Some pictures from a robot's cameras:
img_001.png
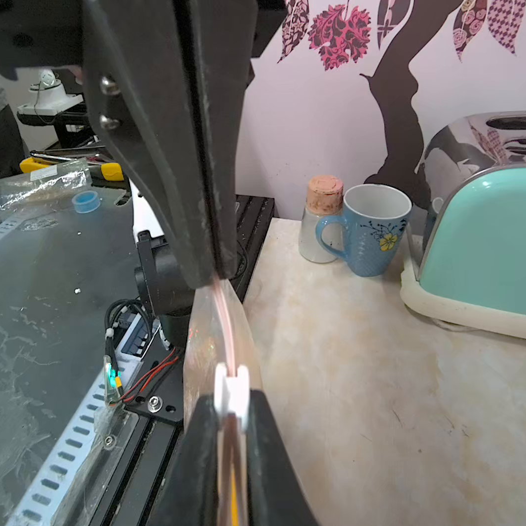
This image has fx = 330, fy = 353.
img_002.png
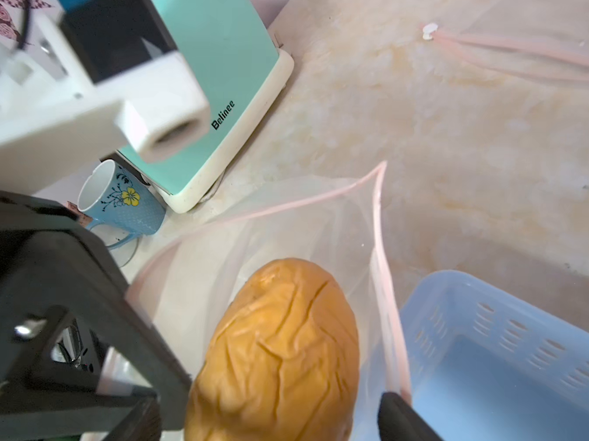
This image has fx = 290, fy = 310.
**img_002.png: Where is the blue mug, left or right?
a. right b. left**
b

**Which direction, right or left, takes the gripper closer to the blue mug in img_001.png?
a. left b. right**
b

